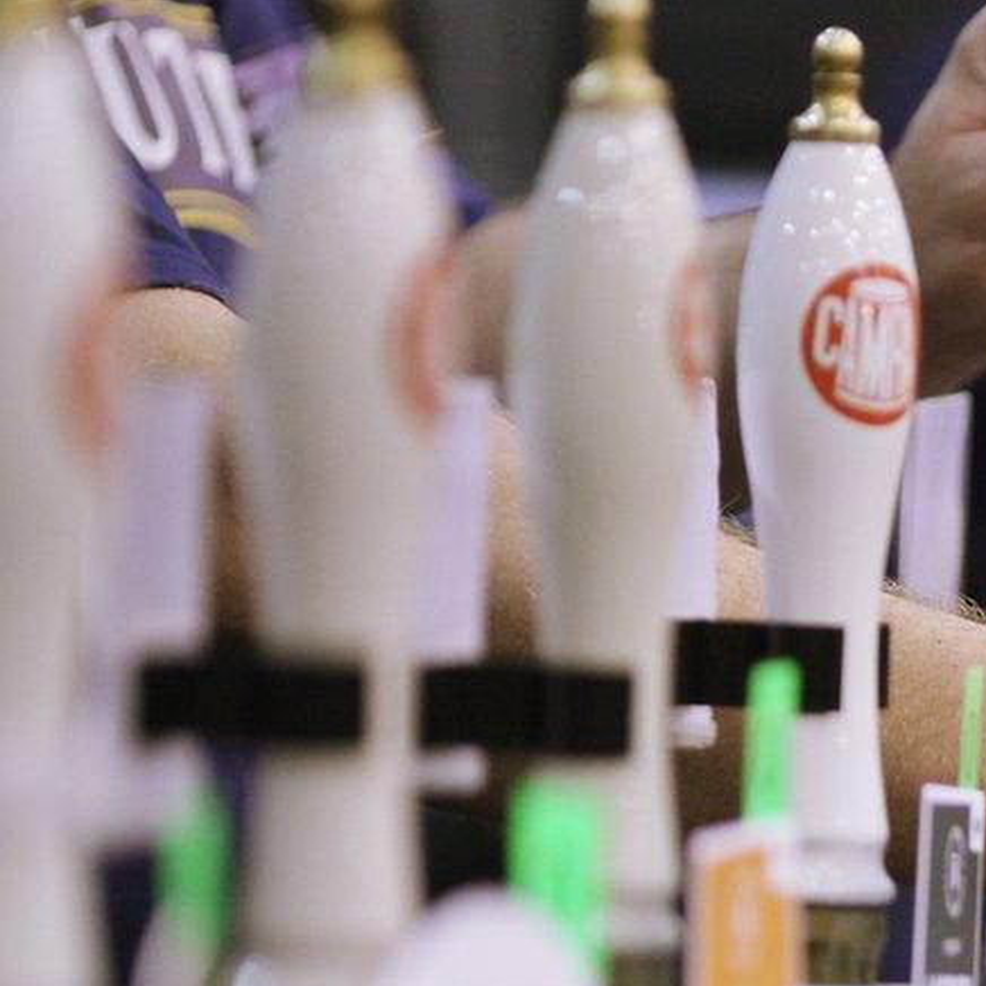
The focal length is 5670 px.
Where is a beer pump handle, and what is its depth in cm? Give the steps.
Position in the image: (831, 442)
Endpoints: (831, 28), (837, 896)
Size in the image = sqrt((837 - 831)**2 + (896 - 28)**2) = 868 px
True size ~ 24.8 cm
Depth = focal length * true size / size in the image = 5670 * 24.8 / 868 = 162.0 cm
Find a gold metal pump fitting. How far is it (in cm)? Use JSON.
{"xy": [356, 23], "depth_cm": 135.4}
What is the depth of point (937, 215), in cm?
189.0
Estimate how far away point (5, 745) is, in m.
1.29
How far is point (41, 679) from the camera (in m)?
1.30
